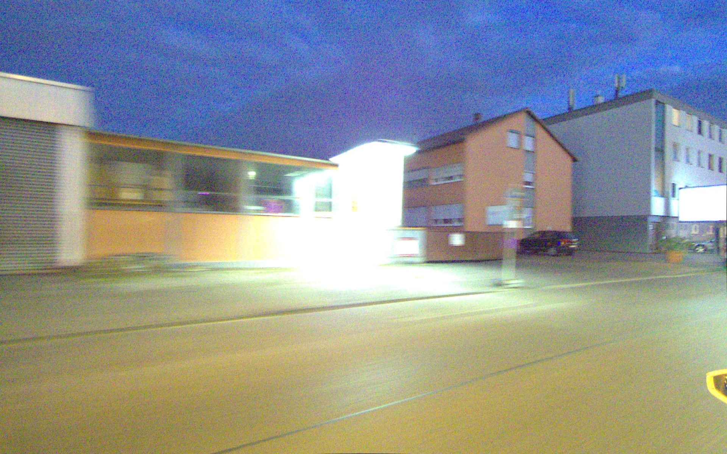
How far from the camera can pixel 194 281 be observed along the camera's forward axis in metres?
11.0

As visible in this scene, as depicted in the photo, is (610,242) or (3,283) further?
(610,242)

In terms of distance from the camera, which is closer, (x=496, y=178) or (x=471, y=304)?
(x=471, y=304)

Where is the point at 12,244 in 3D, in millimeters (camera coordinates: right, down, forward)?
(-10270, 418, 10813)

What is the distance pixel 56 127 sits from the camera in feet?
37.1

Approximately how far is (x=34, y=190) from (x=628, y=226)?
128ft

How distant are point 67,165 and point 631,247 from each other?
37808 mm

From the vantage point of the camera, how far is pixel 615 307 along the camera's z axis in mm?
8042

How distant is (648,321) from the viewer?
6.72 m

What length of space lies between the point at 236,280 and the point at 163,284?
1.92 m

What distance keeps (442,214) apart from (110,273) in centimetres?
2162

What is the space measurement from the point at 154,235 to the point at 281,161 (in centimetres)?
526

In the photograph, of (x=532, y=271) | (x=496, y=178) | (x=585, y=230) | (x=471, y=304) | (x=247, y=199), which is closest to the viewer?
(x=471, y=304)

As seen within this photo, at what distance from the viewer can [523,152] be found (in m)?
29.0

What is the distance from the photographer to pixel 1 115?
10.7m

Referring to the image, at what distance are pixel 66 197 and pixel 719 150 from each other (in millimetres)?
54130

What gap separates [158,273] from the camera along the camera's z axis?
12174 millimetres

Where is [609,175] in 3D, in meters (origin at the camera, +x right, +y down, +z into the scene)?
(22.06, -4.75, 33.78)

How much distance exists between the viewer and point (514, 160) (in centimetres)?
2847

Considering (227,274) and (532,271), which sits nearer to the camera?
(227,274)

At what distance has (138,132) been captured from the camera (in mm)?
12526

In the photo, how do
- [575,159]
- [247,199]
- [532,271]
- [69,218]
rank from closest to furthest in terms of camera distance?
1. [69,218]
2. [247,199]
3. [532,271]
4. [575,159]

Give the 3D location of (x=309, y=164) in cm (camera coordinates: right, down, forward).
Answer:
(-238, -262, 1552)
